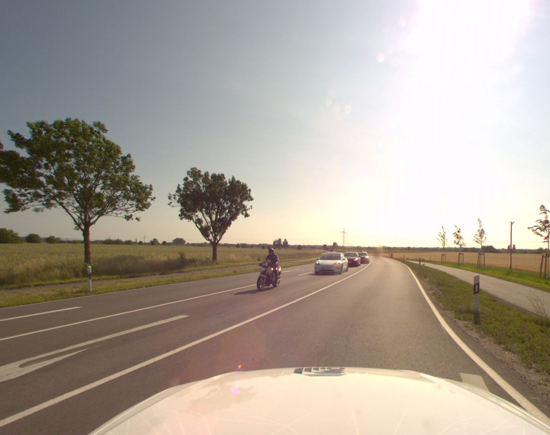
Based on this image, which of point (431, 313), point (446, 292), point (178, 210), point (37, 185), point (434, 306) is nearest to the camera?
point (431, 313)

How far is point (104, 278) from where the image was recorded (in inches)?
814

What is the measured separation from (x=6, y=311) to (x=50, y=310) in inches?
54.0

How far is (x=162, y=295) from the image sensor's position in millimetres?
11065

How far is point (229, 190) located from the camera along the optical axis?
3183 centimetres

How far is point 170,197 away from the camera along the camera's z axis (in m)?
30.8

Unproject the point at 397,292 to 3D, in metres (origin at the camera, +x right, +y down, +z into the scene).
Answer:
(4.64, 2.76, 11.02)

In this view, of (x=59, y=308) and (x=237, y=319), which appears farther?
(x=59, y=308)

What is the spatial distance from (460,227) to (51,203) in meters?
45.6

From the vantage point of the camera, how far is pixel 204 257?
38.2 m

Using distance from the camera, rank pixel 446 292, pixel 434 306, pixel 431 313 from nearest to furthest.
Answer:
pixel 431 313, pixel 434 306, pixel 446 292

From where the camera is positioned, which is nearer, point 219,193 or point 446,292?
point 446,292

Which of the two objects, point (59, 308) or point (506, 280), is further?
point (506, 280)

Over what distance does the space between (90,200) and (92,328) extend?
702 inches

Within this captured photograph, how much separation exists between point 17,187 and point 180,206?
14.9m

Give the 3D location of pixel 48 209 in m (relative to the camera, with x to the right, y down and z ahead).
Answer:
(-15.02, -0.35, 23.46)

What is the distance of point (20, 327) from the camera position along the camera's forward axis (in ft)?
22.1

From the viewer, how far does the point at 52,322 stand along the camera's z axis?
7.02 meters

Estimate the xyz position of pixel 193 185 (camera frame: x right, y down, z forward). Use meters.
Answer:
(-7.84, -3.01, 33.03)

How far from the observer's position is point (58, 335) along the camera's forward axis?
5969mm

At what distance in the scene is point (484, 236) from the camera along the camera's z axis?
107 ft

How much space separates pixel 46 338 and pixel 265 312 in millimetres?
4152

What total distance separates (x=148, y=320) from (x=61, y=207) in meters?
17.5
